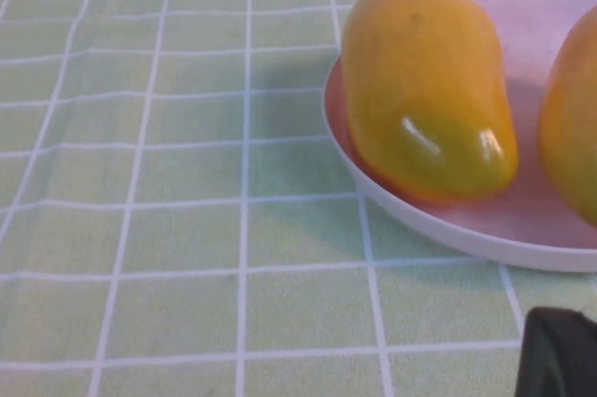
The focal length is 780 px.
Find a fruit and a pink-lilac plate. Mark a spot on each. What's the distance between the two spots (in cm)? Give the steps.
Fruit: pixel (426, 89), depth ≈ 28.3 cm
Pink-lilac plate: pixel (484, 244), depth ≈ 27.4 cm
Gap in the image plane ≈ 5.9 cm
Depth gap = 28.3 - 27.4 = 0.9 cm
Straight-line distance = √(gap in the image plane² + depth gap²) = √(5.9² + 0.9²) = 6.0 cm
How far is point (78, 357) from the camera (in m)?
0.266
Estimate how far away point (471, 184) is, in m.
0.274
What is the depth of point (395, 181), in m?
0.295
